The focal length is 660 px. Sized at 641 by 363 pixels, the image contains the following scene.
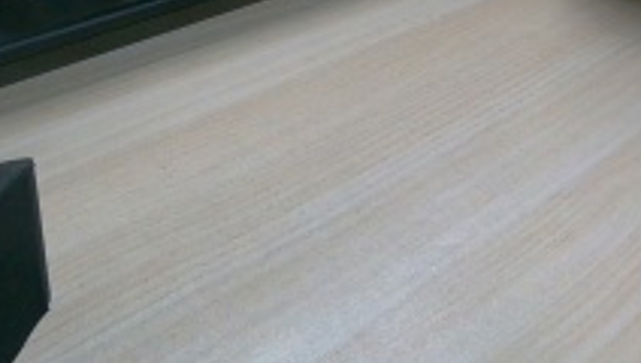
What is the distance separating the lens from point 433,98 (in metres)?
0.203

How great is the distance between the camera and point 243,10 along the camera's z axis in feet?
0.747

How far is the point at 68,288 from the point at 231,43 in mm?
103

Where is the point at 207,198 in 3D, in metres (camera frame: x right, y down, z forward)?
(-0.028, 0.004, 0.162)

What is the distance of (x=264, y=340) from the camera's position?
13.7 centimetres

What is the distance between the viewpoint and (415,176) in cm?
17.7

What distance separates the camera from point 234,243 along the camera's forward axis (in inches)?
6.02

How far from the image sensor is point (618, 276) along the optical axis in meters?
0.161

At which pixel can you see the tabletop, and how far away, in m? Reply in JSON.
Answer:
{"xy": [334, 210], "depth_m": 0.165}

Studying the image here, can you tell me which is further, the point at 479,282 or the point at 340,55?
the point at 340,55

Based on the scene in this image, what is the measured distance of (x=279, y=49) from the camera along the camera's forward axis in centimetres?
21.2

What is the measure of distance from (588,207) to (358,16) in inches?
4.06

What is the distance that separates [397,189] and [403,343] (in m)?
0.045

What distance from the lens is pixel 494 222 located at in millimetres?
168

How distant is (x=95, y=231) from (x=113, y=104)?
0.047 meters

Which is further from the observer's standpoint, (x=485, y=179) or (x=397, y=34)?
(x=397, y=34)

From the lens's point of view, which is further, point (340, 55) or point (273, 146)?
point (340, 55)

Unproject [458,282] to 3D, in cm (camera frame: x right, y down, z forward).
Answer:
(3.1, 2.3, 15.3)
